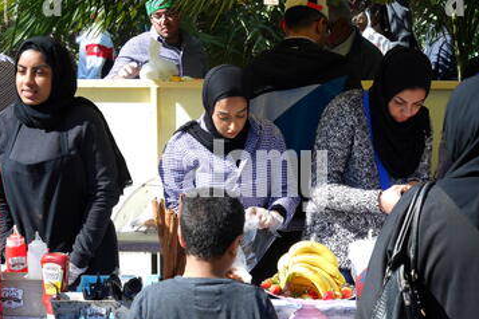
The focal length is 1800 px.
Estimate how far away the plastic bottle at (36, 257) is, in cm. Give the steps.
Edge pixels: (36, 231), (33, 279)
True span ≈ 16.0 cm
Span in pixels = √((36 - 33)² + (279 - 231)²) = 48 px
Depth = focal length × true span / span in pixels = 1800 × 16.0 / 48 = 600.0 cm
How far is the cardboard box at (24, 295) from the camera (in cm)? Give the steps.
Edge pixels: (23, 273), (23, 318)
True span ≈ 14.8 cm
Span in pixels = 318 - 273 = 45 px
Depth = focal length × true span / span in pixels = 1800 × 14.8 / 45 = 592.0 cm
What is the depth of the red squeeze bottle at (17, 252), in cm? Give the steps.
Edge pixels: (15, 226), (15, 272)
True span ≈ 15.5 cm
Span in pixels = 272 - 226 = 46 px
Depth = focal length × true span / span in pixels = 1800 × 15.5 / 46 = 606.5 cm
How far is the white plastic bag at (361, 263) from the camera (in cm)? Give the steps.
Edge pixels: (372, 230), (354, 294)
True span ≈ 21.9 cm
Span in pixels = √((372 - 354)² + (294 - 230)²) = 66 px
Depth = focal length × true span / span in pixels = 1800 × 21.9 / 66 = 597.3 cm
